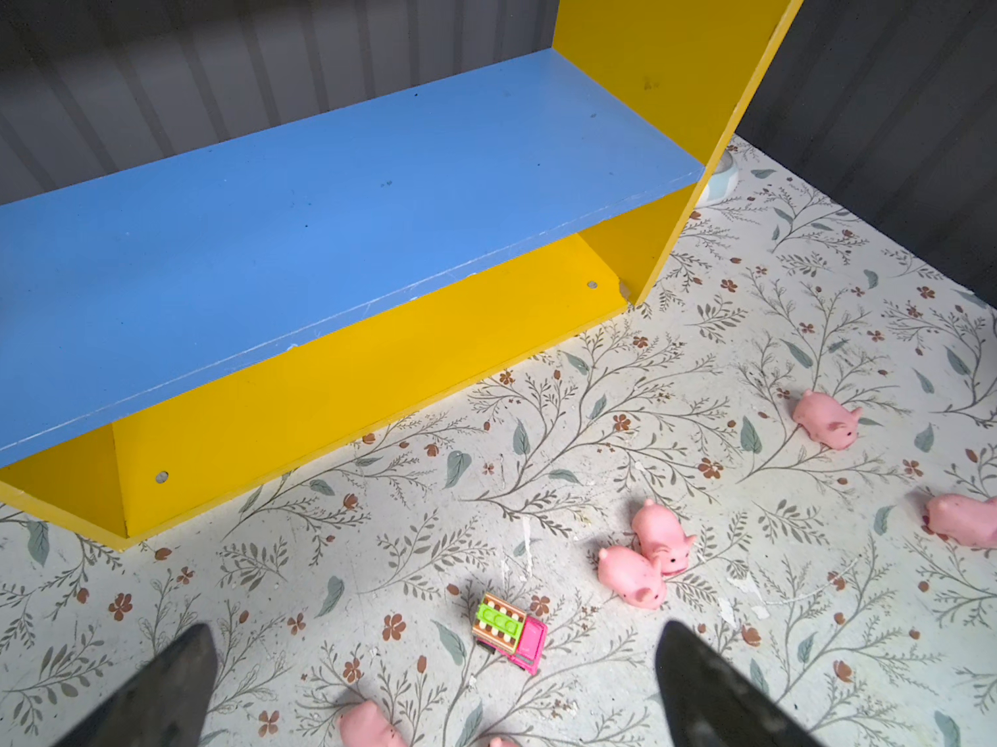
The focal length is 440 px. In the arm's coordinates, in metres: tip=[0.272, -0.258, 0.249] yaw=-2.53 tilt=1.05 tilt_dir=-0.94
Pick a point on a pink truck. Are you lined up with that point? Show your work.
Pink truck: pixel (511, 632)
Where the gripper would land, going straight down: (440, 691)
Gap right in the image ≈ 0.045 m
Gap up in the image ≈ 0.028 m
Image right, in the arm's axes = (cos(yaw), sin(yaw)) = (cos(-2.53), sin(-2.53)) = (-0.819, -0.574)
Image up, in the arm's axes = (-sin(yaw), cos(yaw)) = (0.574, -0.819)
Move = gap right · image right + gap up · image up = 0.045 · (-0.819, -0.574) + 0.028 · (0.574, -0.819) = (-0.021, -0.049) m
Target = tip + move = (0.272, -0.258) + (-0.021, -0.049) = (0.251, -0.307) m
Distance to move = √((-0.021)² + (-0.049)²) = 0.053 m
Lined up (within 0.02 m)? 0.053 ≥ 0.02, so no
